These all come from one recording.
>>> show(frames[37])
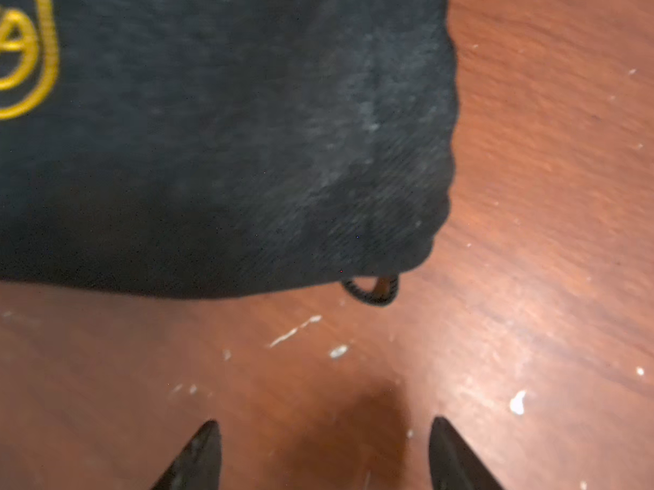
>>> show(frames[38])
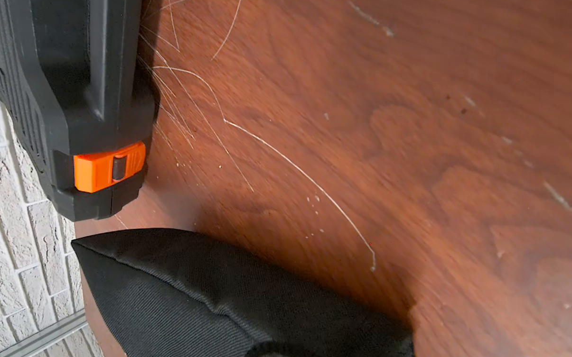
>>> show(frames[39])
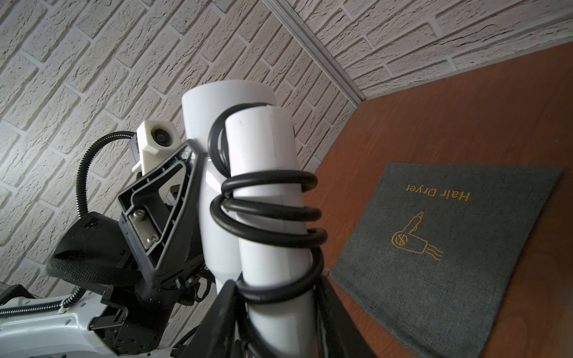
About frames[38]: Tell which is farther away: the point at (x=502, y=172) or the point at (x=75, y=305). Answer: The point at (x=75, y=305).
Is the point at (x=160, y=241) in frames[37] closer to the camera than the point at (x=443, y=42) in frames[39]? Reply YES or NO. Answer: YES.
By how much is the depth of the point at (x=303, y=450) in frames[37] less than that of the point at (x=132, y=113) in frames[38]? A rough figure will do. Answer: 4 inches.
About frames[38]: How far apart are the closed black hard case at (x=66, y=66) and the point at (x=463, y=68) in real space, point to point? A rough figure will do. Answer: Roughly 8 inches.
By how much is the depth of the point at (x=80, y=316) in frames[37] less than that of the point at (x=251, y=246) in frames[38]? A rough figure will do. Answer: 3 inches.
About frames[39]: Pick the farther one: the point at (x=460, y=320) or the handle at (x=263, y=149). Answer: The point at (x=460, y=320).
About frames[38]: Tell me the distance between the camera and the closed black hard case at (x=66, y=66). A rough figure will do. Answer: Roughly 8 inches.
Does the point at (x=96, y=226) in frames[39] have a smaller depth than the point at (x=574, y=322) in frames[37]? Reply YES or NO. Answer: NO.
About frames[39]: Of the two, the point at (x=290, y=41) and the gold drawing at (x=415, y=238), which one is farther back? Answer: The point at (x=290, y=41).
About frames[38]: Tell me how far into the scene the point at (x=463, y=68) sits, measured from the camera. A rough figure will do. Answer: Roughly 4 inches.
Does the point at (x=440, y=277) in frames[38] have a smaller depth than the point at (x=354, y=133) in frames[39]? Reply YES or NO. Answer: YES.
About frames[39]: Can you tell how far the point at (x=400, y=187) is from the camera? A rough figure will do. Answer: Roughly 14 inches.
